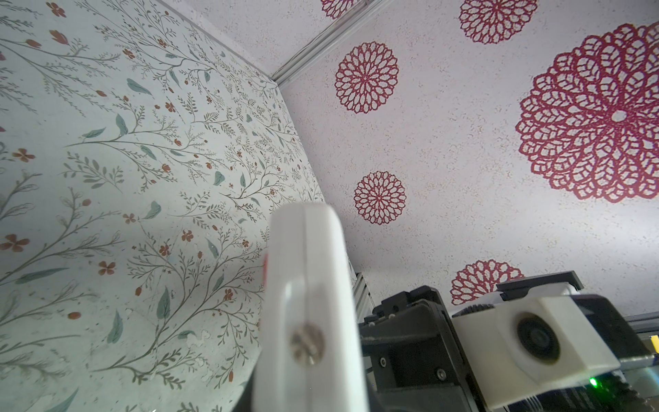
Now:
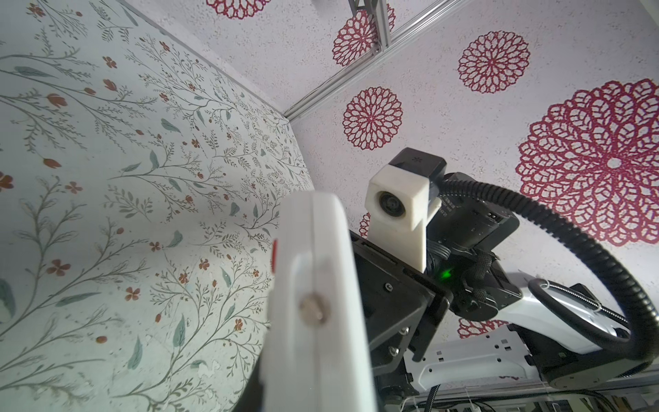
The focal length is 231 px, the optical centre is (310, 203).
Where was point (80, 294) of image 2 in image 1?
[44, 270]
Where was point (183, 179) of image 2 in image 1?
[158, 146]
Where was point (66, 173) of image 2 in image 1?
[13, 139]
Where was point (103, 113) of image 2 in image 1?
[53, 70]
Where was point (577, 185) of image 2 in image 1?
[578, 142]
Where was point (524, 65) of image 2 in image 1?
[532, 8]
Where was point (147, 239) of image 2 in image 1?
[120, 210]
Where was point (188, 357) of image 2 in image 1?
[175, 328]
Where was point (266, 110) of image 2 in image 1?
[251, 71]
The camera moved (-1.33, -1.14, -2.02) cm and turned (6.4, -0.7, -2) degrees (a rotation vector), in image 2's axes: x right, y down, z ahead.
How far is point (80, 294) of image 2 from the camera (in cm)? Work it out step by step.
Match in image 1: (44, 270)
Lens distortion: small
Corrected for the turn = (44, 270) rotated by (-6.4, 0.7, 2) degrees = (38, 288)
Disparity in x = 38 - 80 = -42 px
Pixels from centre = 38 - 310 = -272 px
Depth = (focal length * move right - pixels from centre * move ahead) / disparity = (231 * (-1.33) - (-272) * (-2.02)) / (-42) = (-307.23 - 549.44) / (-42) = -856.67 / (-42) = 20.4 cm
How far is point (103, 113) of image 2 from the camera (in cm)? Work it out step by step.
Match in image 1: (53, 70)
Lens distortion: small, but non-square pixels can throw off triangulation
Depth by eye: about 28.5 cm
